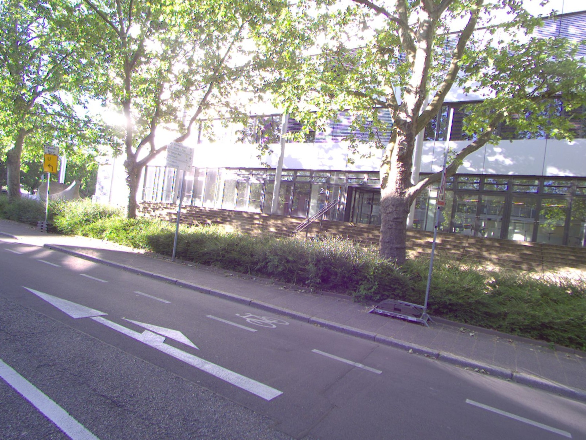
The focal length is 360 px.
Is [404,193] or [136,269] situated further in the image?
[136,269]

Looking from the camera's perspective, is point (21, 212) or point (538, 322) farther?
point (21, 212)

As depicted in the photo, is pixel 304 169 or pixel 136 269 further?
pixel 304 169

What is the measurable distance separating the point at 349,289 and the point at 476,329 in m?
2.79

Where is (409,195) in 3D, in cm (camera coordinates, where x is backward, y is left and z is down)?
(-870, -277, -56)

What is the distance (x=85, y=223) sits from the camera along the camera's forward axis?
1424 cm

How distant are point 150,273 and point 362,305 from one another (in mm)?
5285

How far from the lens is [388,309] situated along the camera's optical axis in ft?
24.1

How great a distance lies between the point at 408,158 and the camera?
872 cm

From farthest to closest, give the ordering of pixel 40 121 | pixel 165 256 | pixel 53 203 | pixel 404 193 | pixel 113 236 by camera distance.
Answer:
pixel 40 121 → pixel 53 203 → pixel 113 236 → pixel 165 256 → pixel 404 193

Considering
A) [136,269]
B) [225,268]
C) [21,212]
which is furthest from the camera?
[21,212]

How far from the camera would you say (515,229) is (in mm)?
18225

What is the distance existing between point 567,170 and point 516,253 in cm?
663

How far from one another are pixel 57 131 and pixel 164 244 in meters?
13.2

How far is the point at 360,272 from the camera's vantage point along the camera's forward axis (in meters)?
8.47

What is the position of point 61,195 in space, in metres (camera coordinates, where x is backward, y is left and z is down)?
(-17.62, 11.50, -1.15)

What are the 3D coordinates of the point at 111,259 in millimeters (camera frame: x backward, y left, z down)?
(-10516, 5394, 1113)

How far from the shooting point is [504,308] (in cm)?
734

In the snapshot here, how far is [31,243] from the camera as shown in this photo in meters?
12.1

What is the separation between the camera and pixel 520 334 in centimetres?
683

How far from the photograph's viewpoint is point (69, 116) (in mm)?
20667

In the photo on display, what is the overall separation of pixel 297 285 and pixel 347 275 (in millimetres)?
1421

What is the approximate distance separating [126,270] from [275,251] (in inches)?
158
